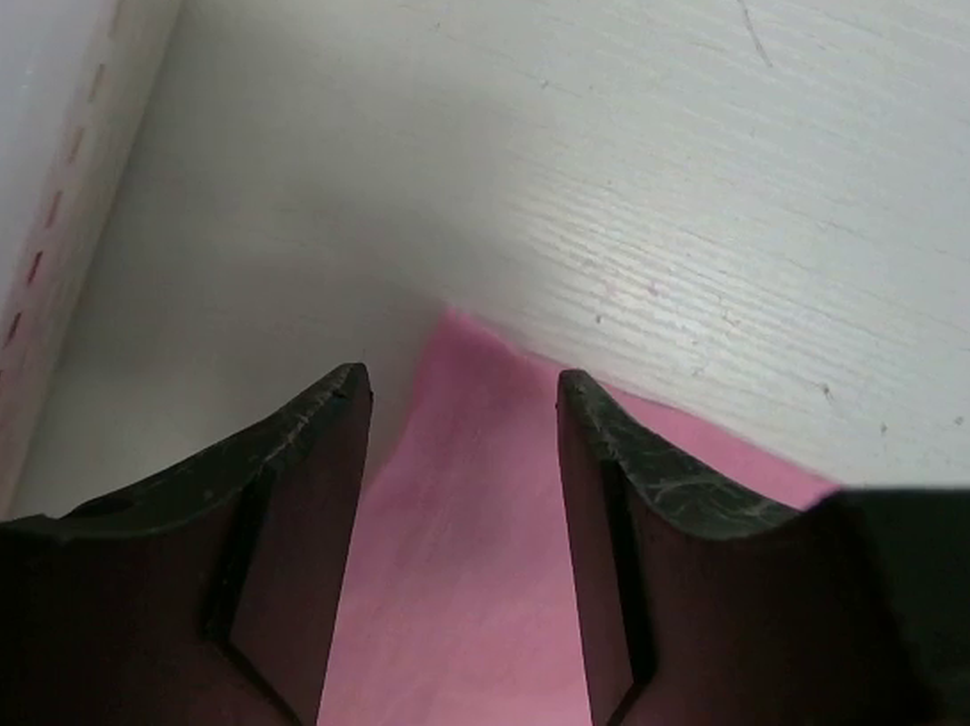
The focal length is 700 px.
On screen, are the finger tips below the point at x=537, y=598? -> no
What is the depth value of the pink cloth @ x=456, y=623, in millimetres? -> 186 mm
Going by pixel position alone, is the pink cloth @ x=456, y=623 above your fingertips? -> no
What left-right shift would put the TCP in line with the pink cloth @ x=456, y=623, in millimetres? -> left 2 mm
